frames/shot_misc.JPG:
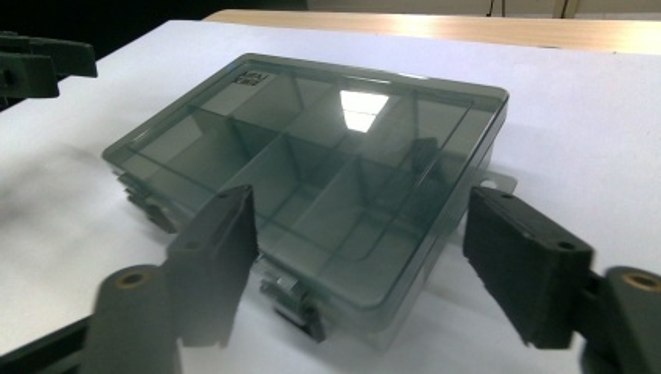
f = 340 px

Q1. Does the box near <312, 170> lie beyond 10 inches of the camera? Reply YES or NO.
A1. NO

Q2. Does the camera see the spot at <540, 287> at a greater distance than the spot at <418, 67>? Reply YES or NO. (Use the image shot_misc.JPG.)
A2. NO

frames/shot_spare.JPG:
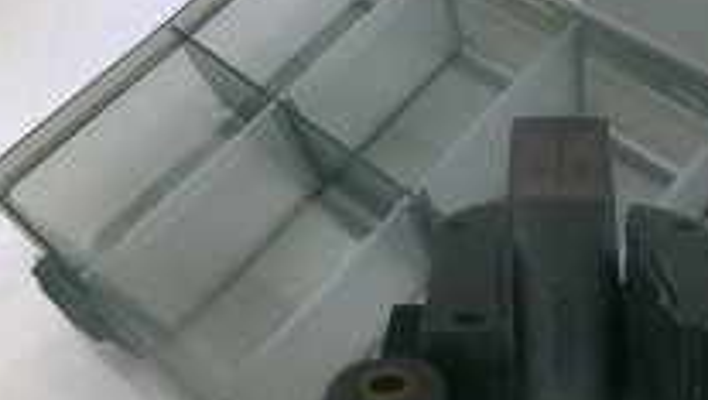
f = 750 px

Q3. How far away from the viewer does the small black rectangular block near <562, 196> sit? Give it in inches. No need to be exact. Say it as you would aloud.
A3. Four inches

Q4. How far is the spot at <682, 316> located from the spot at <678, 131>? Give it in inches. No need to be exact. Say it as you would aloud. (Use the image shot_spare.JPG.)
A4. Six inches

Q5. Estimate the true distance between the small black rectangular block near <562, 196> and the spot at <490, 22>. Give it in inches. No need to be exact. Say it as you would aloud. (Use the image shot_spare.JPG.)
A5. Five inches

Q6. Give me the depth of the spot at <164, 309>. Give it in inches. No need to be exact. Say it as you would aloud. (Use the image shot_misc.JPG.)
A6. Two inches

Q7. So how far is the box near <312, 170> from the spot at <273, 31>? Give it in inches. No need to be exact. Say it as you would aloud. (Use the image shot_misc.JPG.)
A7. Twelve inches

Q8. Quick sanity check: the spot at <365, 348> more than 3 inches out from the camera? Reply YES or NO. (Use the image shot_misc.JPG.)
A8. YES

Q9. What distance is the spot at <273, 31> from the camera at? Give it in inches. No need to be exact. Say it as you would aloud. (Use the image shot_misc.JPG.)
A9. Sixteen inches

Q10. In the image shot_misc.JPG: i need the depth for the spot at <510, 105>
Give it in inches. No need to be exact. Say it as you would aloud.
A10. Nine inches

